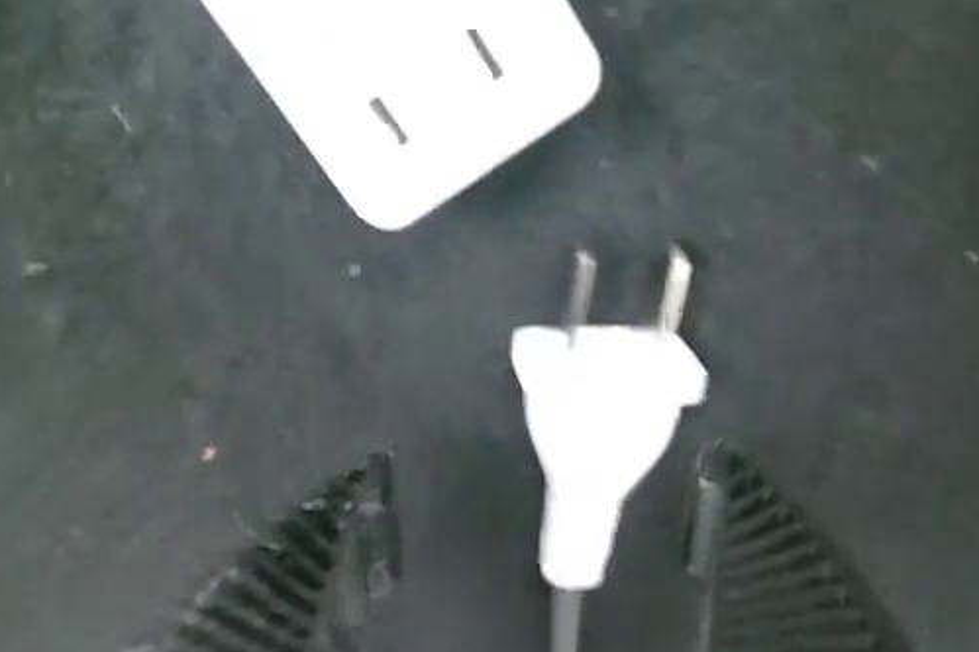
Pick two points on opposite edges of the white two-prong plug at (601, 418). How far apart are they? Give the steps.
Actual size ≈ 2.4 cm
Edges: (527, 428), (691, 406)
Apparent size = √((691 − 527)² + (428 − 406)²) = 165 px
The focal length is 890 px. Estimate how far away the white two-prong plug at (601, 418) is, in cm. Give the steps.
Distance from the camera = focal length × actual size / apparent size = 890 × 2.4 / 165 = 12.9 cm
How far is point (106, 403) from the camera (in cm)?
12.7
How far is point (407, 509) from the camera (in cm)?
13.6
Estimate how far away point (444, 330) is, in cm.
12.4
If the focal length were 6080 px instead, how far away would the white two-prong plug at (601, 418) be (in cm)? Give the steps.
Distance from the camera = focal length × actual size / apparent size = 6080 × 2.4 / 165 = 88.4 cm
